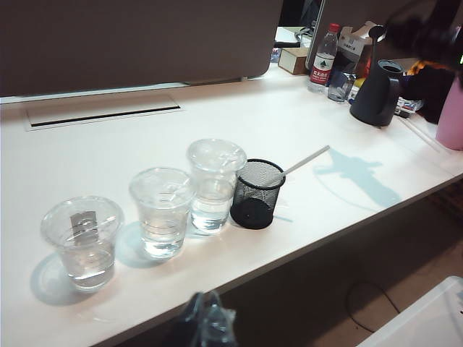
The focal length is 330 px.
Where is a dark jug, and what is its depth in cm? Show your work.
Location: (375, 103)
Opposite edges: (363, 84), (397, 101)
Size in pixels = √((397 − 363)² + (101 − 84)²) = 38 px
Actual size ≈ 11.5 cm
Distance from the camera = focal length × actual size / size in pixels = 330 × 11.5 / 38 = 99.9 cm
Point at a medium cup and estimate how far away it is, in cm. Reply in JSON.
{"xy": [81, 227], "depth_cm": 42.3}
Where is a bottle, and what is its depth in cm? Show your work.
Location: (327, 50)
Opposite edges: (316, 55), (333, 60)
Size in pixels = √((333 − 316)² + (60 − 55)²) = 18 px
Actual size ≈ 6.1 cm
Distance from the camera = focal length × actual size / size in pixels = 330 × 6.1 / 18 = 111.8 cm
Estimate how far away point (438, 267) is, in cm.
163.1
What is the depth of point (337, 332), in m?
1.28
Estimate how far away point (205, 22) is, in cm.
99.1
